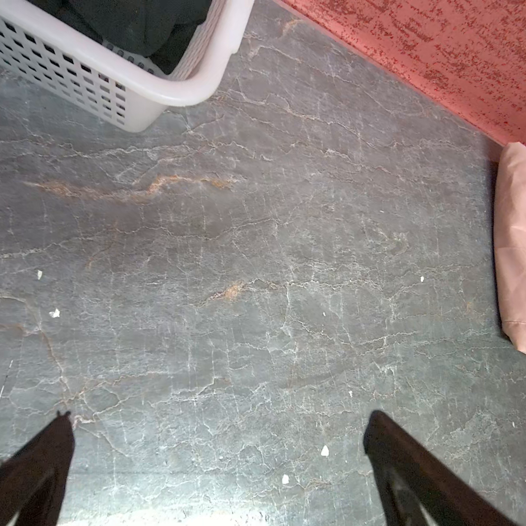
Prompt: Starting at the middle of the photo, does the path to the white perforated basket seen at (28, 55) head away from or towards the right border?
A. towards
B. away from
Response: B

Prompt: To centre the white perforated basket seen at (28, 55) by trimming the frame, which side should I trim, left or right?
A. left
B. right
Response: B

